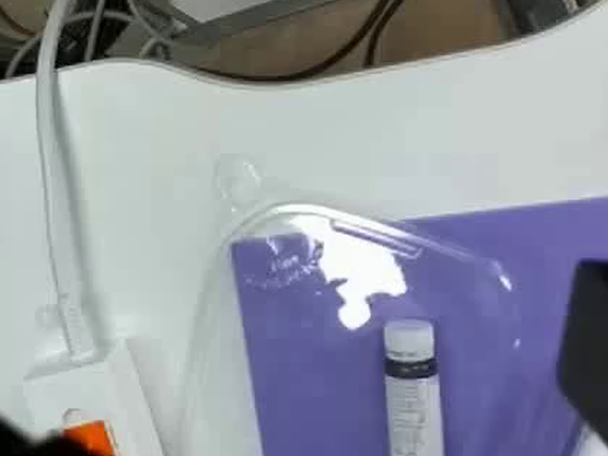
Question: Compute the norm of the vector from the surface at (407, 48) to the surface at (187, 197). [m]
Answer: 0.767

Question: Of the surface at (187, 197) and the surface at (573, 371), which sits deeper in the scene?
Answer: surface at (187, 197)

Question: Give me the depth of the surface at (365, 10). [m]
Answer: 1.239

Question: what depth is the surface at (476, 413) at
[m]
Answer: 0.534

